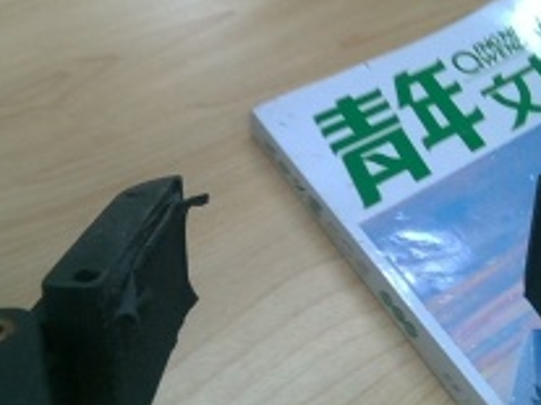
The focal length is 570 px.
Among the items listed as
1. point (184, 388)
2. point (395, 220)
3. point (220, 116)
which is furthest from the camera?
point (220, 116)

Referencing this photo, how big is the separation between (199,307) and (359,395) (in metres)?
0.067

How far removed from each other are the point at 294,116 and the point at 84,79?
105mm

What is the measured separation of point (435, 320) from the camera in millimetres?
207

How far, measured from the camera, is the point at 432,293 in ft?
0.697

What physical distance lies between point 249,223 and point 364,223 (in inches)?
1.89

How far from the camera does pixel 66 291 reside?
65mm

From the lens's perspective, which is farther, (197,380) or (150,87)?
(150,87)

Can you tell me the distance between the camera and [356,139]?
0.248 m

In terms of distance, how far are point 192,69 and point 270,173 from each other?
0.075 meters

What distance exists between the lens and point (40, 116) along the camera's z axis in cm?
26.1

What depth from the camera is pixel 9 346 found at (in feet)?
0.208

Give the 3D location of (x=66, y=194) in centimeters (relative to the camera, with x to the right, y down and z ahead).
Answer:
(-8.4, -0.3, 23.9)

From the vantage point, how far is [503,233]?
8.95 inches

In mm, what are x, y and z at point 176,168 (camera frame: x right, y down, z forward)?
(-41, -15, 252)

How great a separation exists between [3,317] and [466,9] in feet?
1.103

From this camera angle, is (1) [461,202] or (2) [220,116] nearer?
(1) [461,202]

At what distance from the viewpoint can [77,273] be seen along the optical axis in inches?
2.67

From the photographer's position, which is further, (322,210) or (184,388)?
(322,210)

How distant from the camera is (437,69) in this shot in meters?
0.278

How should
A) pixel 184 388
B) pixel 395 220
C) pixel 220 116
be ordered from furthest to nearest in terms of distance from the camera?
pixel 220 116
pixel 395 220
pixel 184 388

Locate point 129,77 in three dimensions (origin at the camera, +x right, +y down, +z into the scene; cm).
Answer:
(-6.9, -6.2, 28.0)

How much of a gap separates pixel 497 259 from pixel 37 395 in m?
0.200
